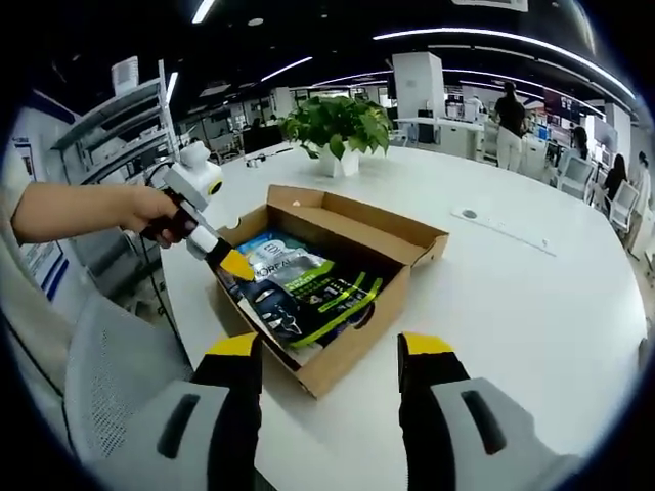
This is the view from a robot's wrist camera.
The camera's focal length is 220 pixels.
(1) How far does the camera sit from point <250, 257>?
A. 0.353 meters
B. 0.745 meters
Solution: A
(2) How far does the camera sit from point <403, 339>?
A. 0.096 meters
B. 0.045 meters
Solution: A
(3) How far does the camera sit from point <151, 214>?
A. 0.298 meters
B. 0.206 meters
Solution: B
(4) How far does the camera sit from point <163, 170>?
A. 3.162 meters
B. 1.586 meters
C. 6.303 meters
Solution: B
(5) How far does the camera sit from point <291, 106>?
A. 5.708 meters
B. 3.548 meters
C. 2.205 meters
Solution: A
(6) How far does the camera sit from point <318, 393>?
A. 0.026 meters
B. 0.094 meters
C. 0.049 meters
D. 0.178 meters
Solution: D
